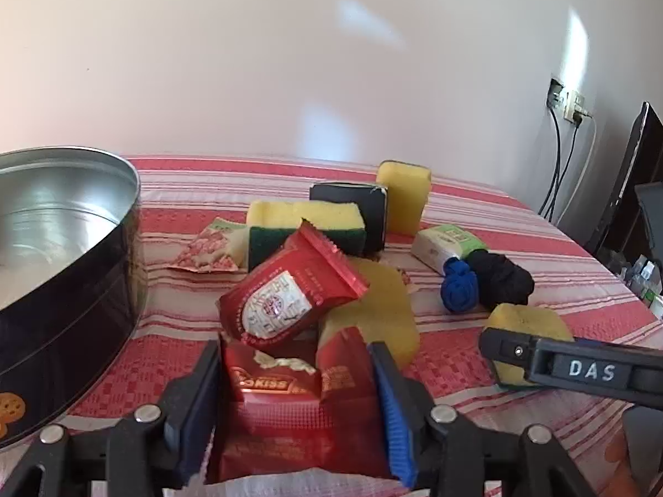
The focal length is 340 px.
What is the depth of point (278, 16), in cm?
36.5
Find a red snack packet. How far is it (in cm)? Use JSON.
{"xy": [306, 278], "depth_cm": 15.4}
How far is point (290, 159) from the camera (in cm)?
48.7
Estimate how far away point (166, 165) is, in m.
0.40
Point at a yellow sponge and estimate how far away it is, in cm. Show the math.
Pixel: (408, 184)
Endpoints: (393, 232), (407, 163)
Apparent size = sqrt((407 - 393)^2 + (232 - 163)^2) = 70 px
Real size: about 6.6 cm
Depth = focal length * real size / apparent size = 340 * 6.6 / 70 = 32.1 cm
